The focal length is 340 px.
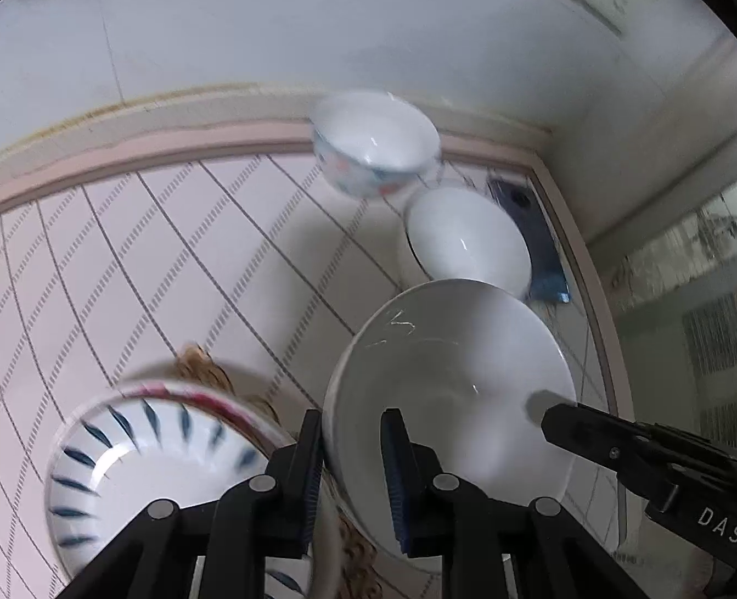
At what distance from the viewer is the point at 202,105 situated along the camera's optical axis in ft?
0.920

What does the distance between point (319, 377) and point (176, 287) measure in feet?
0.438

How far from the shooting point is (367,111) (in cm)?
30.0

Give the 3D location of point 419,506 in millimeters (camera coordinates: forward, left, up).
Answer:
(68, -13, -48)

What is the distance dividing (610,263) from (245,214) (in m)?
0.527

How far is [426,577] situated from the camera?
193mm

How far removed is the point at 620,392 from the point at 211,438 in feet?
1.427

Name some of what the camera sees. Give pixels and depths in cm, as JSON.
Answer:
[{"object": "blue-striped bowl", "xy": [149, 480], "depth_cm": 16.1}, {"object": "pink tiled tabletop", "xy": [127, 264], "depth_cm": 22.9}, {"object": "red-rimmed plate", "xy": [204, 391], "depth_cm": 17.4}, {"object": "white bowl", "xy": [463, 237], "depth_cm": 27.6}, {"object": "flowered bowl", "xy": [375, 138], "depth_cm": 30.4}]

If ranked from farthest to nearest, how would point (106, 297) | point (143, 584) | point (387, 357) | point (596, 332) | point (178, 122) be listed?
point (596, 332) > point (178, 122) > point (106, 297) > point (387, 357) > point (143, 584)

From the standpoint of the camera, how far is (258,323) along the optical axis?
241 millimetres

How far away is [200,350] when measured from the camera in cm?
22.1

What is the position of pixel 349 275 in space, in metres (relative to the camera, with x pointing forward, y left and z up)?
(0.276, 0.015, 0.019)

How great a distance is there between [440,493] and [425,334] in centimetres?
9.4

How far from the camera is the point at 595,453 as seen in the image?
0.366 ft

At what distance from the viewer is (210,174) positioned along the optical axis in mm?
282

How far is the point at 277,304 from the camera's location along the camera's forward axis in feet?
0.822

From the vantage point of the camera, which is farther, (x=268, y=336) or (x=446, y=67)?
(x=446, y=67)

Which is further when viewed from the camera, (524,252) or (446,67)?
(446,67)
